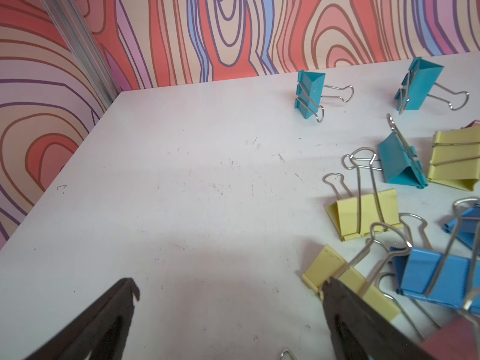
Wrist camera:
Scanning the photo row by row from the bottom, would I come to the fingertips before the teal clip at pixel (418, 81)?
Yes.
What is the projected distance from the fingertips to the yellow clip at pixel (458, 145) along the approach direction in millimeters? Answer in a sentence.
For the fingertips to be even with the yellow clip at pixel (458, 145), the arm must advance 116 mm.
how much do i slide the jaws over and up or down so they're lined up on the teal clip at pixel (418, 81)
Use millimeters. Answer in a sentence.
The sideways and vertical offset from the gripper's axis to the teal clip at pixel (418, 81) is 228 mm to the right and 75 mm up.
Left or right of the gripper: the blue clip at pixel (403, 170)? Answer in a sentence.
Aligning the TCP with the blue clip at pixel (403, 170) requires a shift to the right.
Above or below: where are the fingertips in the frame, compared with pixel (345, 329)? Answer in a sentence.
The fingertips appear above pixel (345, 329) in the frame.
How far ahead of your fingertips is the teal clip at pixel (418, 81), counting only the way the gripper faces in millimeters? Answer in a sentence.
The teal clip at pixel (418, 81) lies ahead of the gripper tips, along the gripper axis, by 197 mm.
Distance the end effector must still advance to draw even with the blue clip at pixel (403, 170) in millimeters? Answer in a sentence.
Only counting the approach direction, the blue clip at pixel (403, 170) is forward of the fingertip plane by 115 mm.
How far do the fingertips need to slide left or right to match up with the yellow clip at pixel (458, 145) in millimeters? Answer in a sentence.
The left-right offset of the yellow clip at pixel (458, 145) with respect to the end effector is 216 mm to the right.
